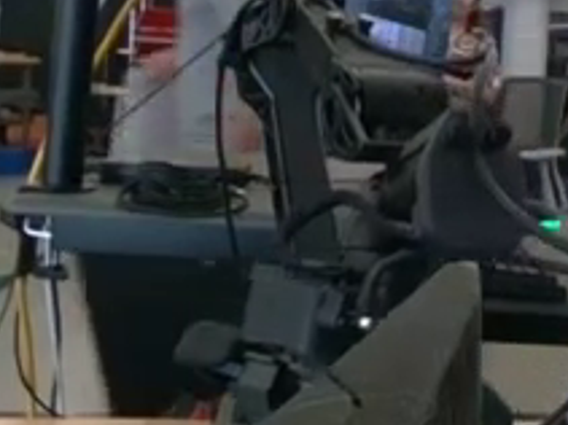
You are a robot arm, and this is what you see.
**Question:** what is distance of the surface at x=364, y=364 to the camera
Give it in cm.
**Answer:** In this image, the depth of the surface at x=364, y=364 is roughly 7.7 cm.

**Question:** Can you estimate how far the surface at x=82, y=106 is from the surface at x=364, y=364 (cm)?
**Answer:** The distance separating the surface at x=364, y=364 and the surface at x=82, y=106 is roughly 108.7 cm.

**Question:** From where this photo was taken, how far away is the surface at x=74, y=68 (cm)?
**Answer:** In this image, the depth of the surface at x=74, y=68 is roughly 111.4 cm.

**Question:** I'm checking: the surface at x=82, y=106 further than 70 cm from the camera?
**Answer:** yes

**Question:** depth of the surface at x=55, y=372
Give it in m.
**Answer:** The surface at x=55, y=372 is at a depth of 1.263 m.

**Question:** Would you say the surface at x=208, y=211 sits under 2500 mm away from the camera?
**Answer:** yes

